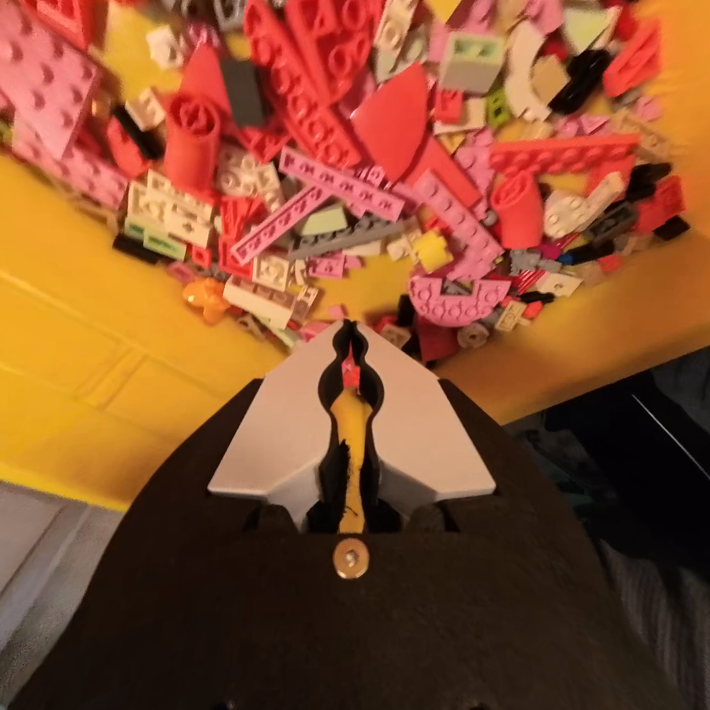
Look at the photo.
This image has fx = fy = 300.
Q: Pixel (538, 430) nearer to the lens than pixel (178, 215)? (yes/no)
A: no
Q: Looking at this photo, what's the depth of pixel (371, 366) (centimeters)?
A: 10.2 cm
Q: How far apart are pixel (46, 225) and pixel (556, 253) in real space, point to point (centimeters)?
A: 20.9 cm
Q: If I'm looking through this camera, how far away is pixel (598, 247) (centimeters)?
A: 13.0 cm
